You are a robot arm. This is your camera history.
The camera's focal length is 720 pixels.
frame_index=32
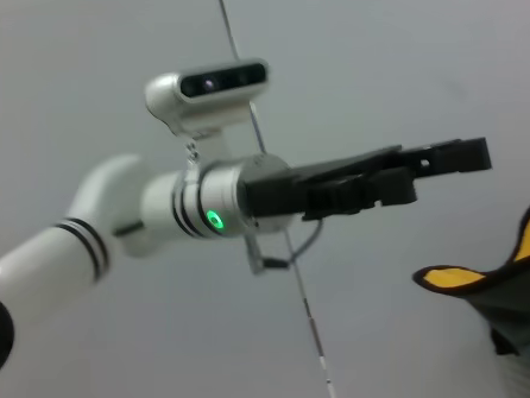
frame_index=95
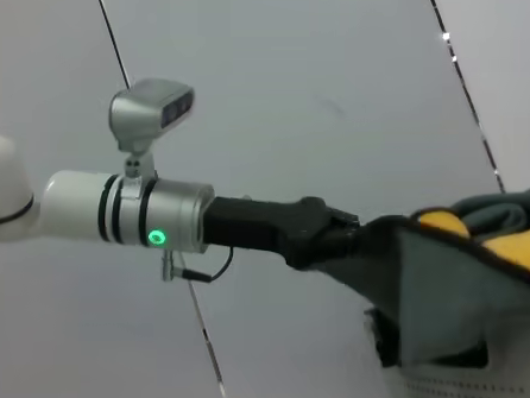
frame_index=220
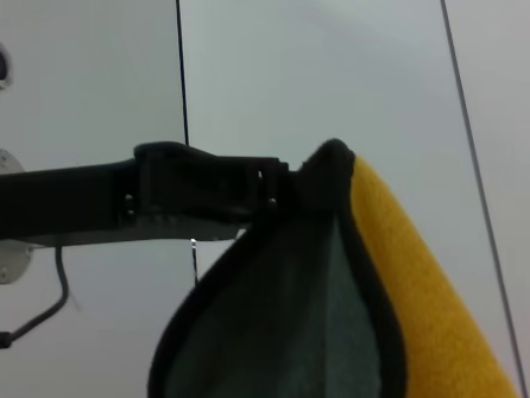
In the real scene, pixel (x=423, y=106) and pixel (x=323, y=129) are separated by 4.6 in, point to point.
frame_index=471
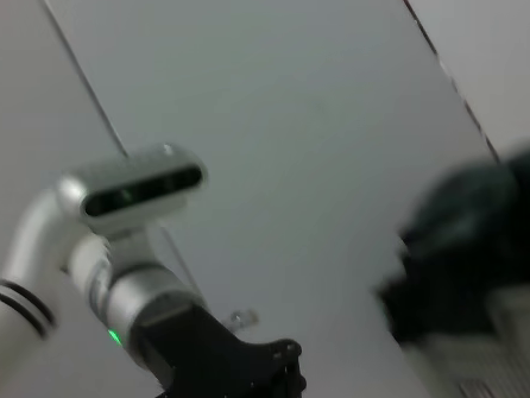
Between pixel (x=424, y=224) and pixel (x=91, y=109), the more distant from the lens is pixel (x=91, y=109).
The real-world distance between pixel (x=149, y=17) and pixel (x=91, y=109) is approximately 4.9 in.
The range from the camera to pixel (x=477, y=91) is 32.3 in.
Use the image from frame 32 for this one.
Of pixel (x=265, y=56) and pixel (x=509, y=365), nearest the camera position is pixel (x=509, y=365).
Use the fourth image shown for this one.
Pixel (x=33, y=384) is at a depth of 29.5 in.
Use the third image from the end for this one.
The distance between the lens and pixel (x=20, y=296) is 29.3 in.
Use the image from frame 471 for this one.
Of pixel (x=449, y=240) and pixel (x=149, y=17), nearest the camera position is pixel (x=449, y=240).
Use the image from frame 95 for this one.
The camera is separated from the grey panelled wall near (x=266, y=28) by 32.4 in.
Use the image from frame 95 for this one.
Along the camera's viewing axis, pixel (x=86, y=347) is 29.7 in out.
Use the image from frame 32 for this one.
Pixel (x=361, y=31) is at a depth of 31.2 in.
